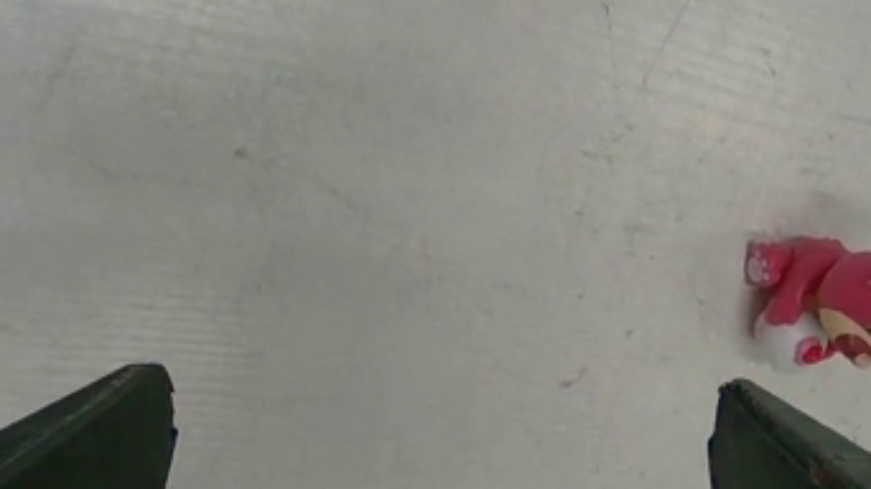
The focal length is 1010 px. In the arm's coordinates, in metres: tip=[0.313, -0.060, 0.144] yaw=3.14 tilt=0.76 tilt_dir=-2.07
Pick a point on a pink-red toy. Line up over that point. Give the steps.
Pink-red toy: pixel (836, 301)
Going straight down, the gripper lands at: (256, 237)
Gap right in the image ≈ 0.168 m
Gap up in the image ≈ -0.026 m
Image right, in the arm's axes = (cos(yaw), sin(yaw)) = (cos(3.14), sin(3.14)) = (-1.000, 0.002)
Image up, in the arm's axes = (-sin(yaw), cos(yaw)) = (-0.002, -1.000)
Move = gap right × image right + gap up × image up = 0.168 × (-1.000, 0.002) + (-0.026) × (-0.002, -1.000) = (-0.168, 0.026) m
New position = tip + move = (0.313, -0.060) + (-0.168, 0.026) = (0.145, -0.034) m
Distance to move = √((-0.168)² + 0.026²) = 0.170 m
Lined up already (within 0.02 m)? 0.170 ≥ 0.02, so no
